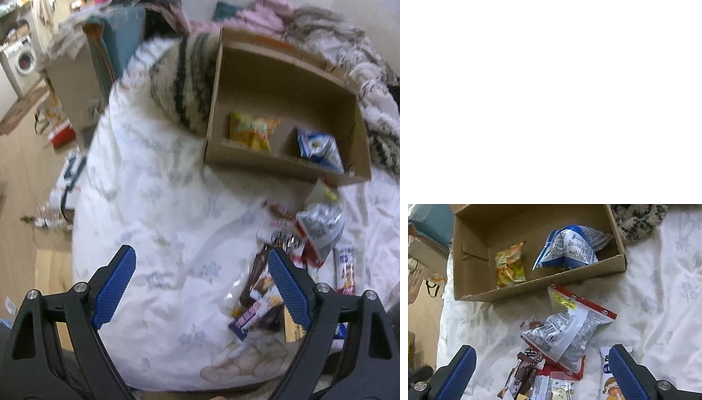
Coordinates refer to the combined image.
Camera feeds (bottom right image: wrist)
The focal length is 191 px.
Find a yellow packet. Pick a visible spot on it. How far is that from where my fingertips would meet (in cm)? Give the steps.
Where the fingertips would meet: at (543, 348), depth ≈ 12.9 cm
Yellow packet: at (510, 268), depth ≈ 33.7 cm
Ahead = object depth − fingertip depth = 33.7 − 12.9 = 20.8 cm
Right of the fingertips ≈ -5.8 cm
Down from the fingertips ≈ -8.6 cm
Straight-line distance = √(ahead² + right² + down²) = √(20.8² + (-5.8)² + (-8.6)²) = 23.2 cm
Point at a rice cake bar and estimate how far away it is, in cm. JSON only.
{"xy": [611, 396], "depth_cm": 19.4}
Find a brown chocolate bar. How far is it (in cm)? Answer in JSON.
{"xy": [524, 373], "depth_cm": 26.1}
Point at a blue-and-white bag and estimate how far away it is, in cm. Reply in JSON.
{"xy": [568, 248], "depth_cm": 26.5}
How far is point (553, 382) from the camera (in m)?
0.242
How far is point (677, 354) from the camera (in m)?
0.182
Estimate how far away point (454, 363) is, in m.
0.089
